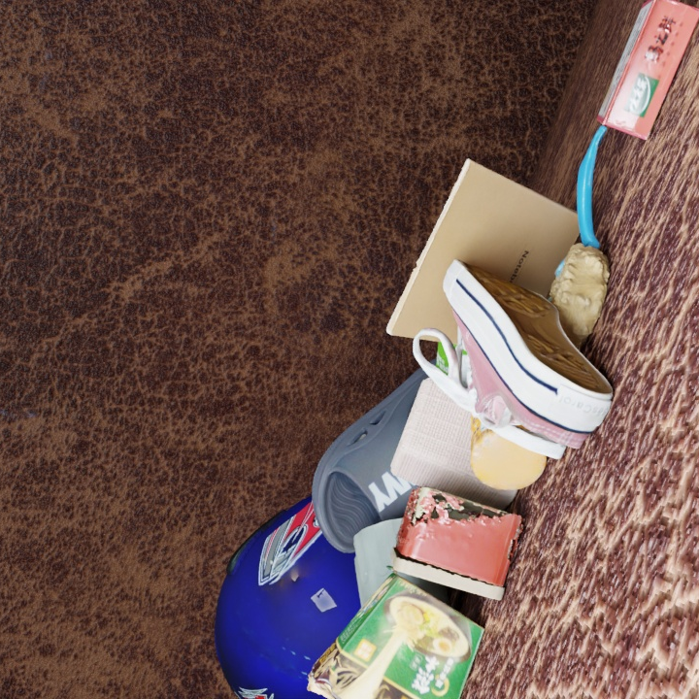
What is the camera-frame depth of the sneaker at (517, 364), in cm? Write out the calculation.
Edge pixels: (454, 260), (579, 447)
True span across the line of sight ≈ 15.7 cm
Apparent span = √((579 − 454)² + (447 − 260)²) = 225 px
Focal length ≈ 890 px
Depth = focal length × true span / apparent span = 890 × 15.7 / 225 = 62.1 cm
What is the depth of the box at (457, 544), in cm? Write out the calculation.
Edge pixels: (400, 526), (510, 558)
True span across the line of sight ≈ 9.4 cm
Apparent span = √((510 − 400)² + (558 − 526)²) = 115 px
Depth = focal length × true span / apparent span = 890 × 9.4 / 115 = 72.7 cm
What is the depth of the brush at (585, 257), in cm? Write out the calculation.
Edge pixels: (607, 127), (562, 325)
True span across the line of sight ≈ 17.3 cm
Apparent span = √((607 − 562)² + (325 − 127)²) = 203 px
Depth = focal length × true span / apparent span = 890 × 17.3 / 203 = 75.8 cm
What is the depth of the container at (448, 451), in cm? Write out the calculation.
Edge pixels: (396, 449), (516, 493)
True span across the line of sight ≈ 11.8 cm
Apparent span = √((516 − 396)² + (493 − 449)²) = 128 px
Depth = focal length × true span / apparent span = 890 × 11.8 / 128 = 82.0 cm
